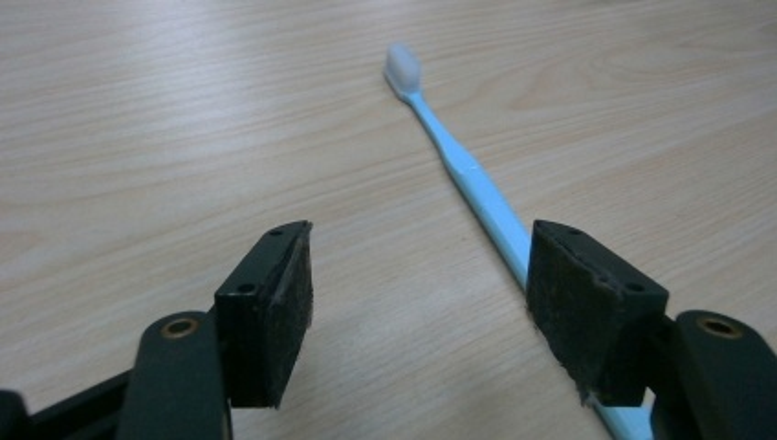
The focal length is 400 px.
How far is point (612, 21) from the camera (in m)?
0.276
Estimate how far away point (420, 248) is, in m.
0.142
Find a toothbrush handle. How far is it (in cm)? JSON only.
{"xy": [490, 206], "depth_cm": 15.0}
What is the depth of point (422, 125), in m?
0.183
